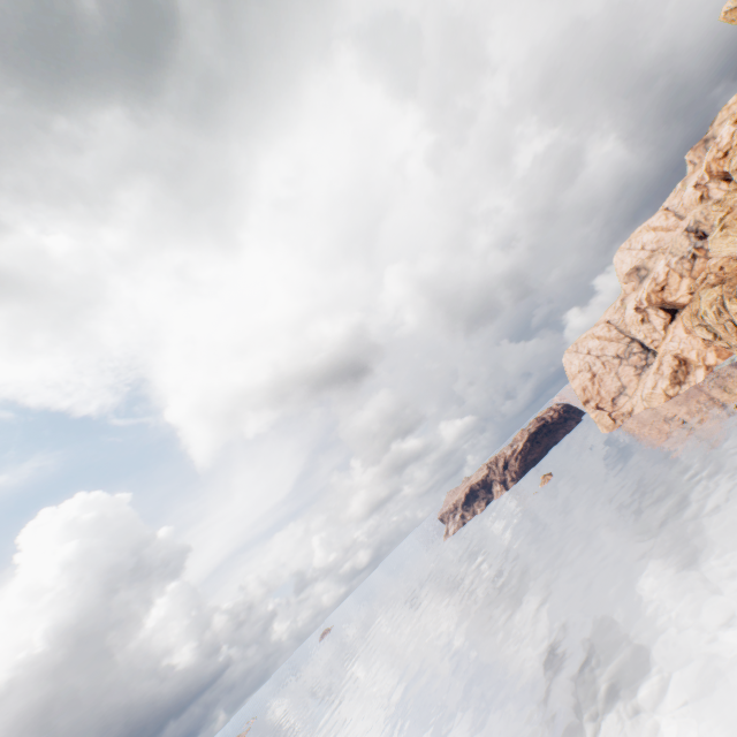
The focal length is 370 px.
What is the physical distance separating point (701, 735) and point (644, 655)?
11.0 meters

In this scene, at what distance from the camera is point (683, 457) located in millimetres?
68375

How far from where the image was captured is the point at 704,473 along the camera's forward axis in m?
59.0

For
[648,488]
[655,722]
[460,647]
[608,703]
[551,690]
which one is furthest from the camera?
[460,647]

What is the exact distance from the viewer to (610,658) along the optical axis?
4353 cm

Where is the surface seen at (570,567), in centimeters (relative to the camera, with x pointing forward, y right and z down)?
(6881, 3774, 3709)

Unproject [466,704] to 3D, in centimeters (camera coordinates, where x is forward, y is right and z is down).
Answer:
(5938, 1586, 5409)

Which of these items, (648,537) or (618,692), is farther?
(648,537)

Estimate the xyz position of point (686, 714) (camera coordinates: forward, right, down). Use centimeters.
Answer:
(3178, 2746, 2984)

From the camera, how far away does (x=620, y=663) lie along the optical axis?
41.8 metres

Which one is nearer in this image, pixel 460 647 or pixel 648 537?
pixel 648 537

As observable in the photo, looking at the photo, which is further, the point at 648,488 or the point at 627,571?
the point at 648,488

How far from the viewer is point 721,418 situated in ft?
227

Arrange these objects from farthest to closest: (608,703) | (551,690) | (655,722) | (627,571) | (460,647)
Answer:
(460,647), (627,571), (551,690), (608,703), (655,722)

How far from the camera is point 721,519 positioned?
47531 millimetres

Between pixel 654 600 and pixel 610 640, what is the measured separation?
7.35 meters

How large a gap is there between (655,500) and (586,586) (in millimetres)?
19730

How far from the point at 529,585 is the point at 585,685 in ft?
115

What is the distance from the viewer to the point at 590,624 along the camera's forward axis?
168ft

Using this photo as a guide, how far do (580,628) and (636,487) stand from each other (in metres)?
34.4

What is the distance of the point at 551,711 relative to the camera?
44.2 meters

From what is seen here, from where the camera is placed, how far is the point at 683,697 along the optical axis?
3322 cm

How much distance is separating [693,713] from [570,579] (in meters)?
35.5
